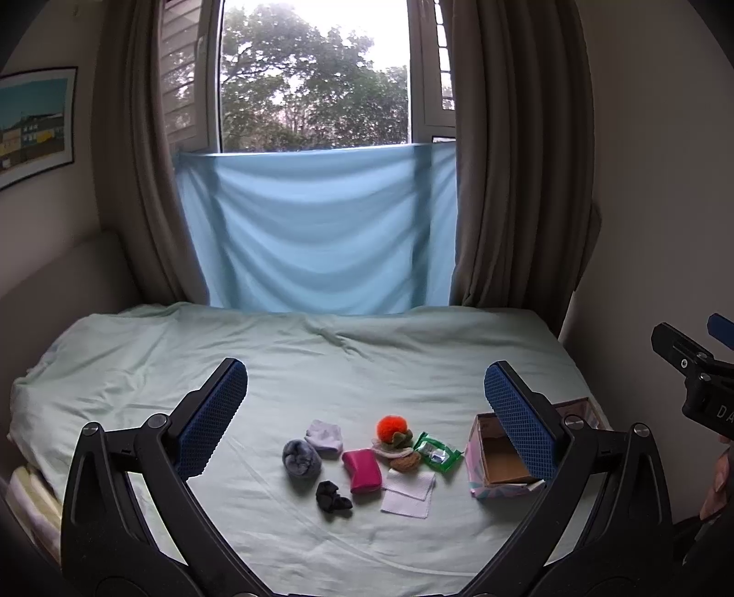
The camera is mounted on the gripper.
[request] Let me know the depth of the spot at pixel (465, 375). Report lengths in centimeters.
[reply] 75.2
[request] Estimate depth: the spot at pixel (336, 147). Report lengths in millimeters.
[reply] 1042
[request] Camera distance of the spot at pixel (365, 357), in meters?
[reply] 0.851
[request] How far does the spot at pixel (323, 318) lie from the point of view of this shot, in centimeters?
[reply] 99.3
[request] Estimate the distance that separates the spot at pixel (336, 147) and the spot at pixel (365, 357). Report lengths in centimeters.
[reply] 80.3
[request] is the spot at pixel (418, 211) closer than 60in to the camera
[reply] Yes.
